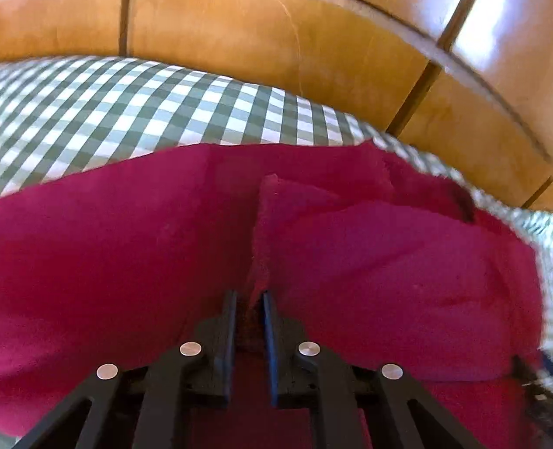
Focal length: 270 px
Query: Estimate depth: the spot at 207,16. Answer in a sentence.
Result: The camera is 219mm from the spot at 207,16.
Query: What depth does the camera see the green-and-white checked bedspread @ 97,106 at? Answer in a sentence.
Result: The depth is 188mm.
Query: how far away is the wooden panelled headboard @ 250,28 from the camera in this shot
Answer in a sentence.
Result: I'd say 231mm.
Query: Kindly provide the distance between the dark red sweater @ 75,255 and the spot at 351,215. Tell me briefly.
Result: Just about 150mm.
